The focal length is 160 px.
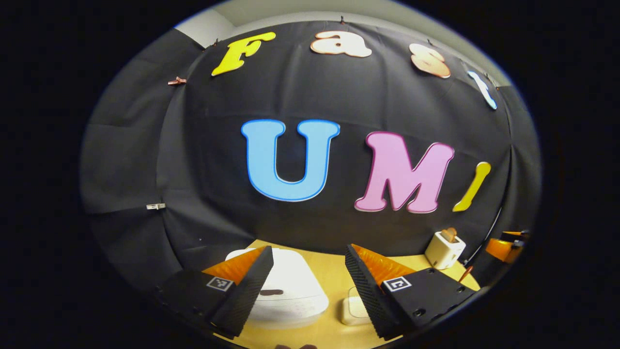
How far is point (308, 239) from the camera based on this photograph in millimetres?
631

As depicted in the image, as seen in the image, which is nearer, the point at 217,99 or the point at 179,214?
the point at 217,99

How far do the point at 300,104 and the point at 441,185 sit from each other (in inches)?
24.14

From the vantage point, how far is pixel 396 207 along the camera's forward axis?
1.644 feet

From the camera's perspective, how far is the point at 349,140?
1.504ft

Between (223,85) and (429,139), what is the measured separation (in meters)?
0.827

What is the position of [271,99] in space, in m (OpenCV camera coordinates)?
(-0.134, -0.311, 0.460)

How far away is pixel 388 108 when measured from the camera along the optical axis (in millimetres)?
404

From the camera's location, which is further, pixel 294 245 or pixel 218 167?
pixel 294 245

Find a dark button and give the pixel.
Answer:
[271, 293]

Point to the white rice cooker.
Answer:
(290, 286)

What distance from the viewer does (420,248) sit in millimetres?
565

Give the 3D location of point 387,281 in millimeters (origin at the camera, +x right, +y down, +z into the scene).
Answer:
(46, 69, 64)

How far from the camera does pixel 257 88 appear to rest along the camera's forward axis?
17.88 inches

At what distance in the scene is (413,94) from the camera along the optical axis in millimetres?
366

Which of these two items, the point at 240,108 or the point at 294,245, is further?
the point at 294,245

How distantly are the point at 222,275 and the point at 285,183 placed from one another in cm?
46.3

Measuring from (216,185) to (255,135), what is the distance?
0.313 meters

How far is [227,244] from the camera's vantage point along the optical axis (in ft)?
2.278
